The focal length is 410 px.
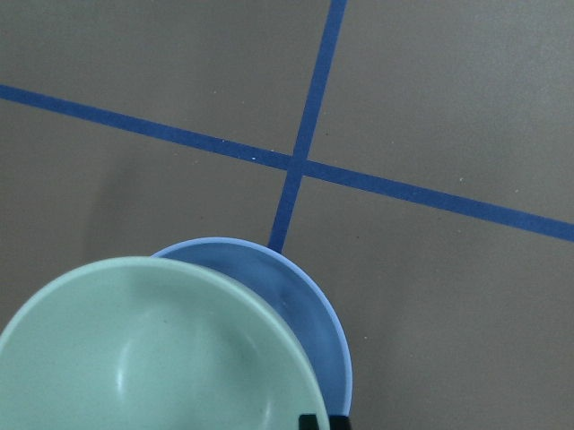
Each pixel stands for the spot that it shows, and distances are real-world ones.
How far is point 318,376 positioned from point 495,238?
13.2 centimetres

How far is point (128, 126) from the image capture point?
28.4 centimetres

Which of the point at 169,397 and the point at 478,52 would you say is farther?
the point at 478,52

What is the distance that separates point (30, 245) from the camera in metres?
0.287

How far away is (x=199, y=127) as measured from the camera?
27.7cm

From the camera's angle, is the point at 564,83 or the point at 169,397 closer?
the point at 169,397

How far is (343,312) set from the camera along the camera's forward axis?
256 millimetres

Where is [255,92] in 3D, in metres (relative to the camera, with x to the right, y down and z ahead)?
(-0.021, -0.080, 0.273)

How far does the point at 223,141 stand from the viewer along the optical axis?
0.274 meters

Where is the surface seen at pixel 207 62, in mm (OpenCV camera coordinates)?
(-54, -102, 280)

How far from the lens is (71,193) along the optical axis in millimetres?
286

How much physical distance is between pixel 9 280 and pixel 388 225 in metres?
0.261

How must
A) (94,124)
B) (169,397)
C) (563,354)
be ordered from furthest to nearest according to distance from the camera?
(94,124) > (563,354) > (169,397)

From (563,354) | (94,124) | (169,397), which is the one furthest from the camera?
(94,124)

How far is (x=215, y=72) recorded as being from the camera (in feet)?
0.913

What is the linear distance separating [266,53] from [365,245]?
0.142 meters

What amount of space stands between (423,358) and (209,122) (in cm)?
20.1

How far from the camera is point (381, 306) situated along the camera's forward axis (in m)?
0.253

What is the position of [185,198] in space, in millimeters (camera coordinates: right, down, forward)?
(-68, -10, 275)

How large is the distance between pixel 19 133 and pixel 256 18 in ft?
0.615

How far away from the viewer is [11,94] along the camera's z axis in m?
0.299

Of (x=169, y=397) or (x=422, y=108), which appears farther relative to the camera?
(x=422, y=108)

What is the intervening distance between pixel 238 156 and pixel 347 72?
0.292ft
